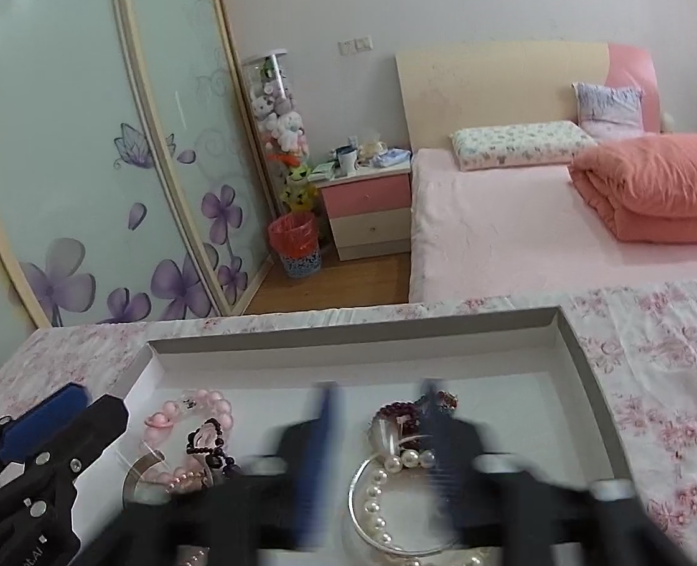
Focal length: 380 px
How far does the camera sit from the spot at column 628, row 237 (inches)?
33.4 inches
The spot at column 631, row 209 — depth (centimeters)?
79.5 centimeters
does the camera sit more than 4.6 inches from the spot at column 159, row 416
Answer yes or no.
yes
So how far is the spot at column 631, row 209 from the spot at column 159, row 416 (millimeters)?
1075 millimeters
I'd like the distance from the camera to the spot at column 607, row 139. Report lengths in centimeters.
144.2 centimeters
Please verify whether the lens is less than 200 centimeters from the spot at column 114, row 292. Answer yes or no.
yes
